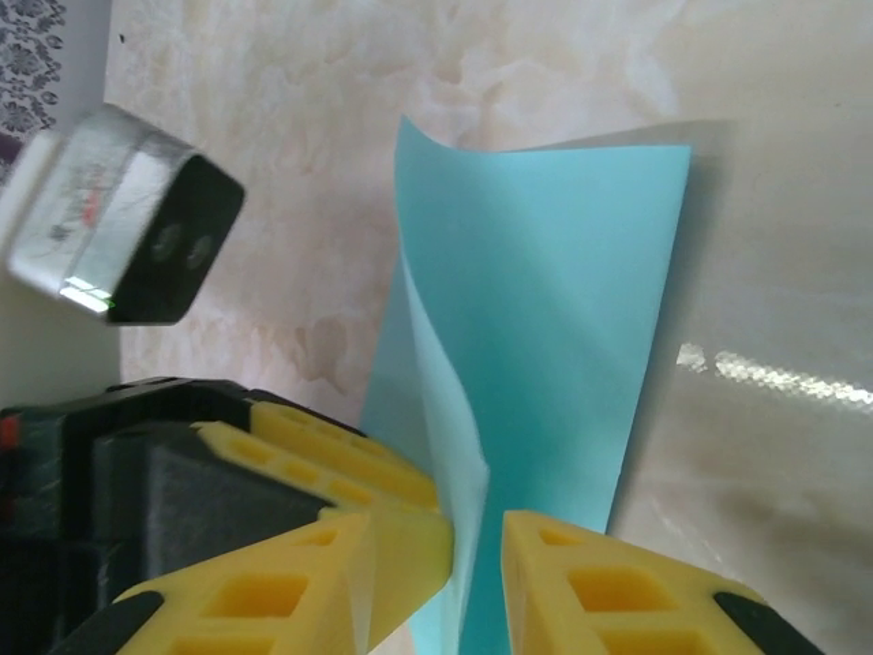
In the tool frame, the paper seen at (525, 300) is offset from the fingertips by 0.022 m to the right, 0.021 m up and 0.056 m forward.
